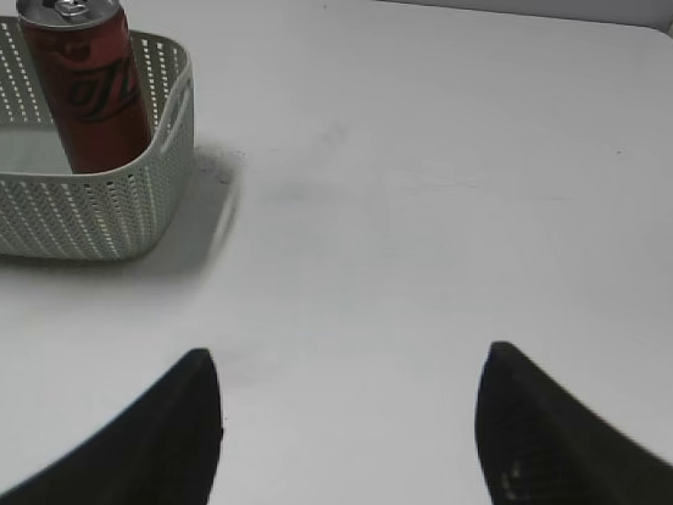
Question for the scene: gripper goes 11 cm ahead in its facing direction — is the basket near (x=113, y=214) still beyond it? Reply YES or NO. YES
Which gripper-frame move puts the fingers right at the can? Use cm. Go 14 cm to the left, 5 cm up and 23 cm forward.
Tell me if the basket is further right than the fingers. Reply YES or NO. NO
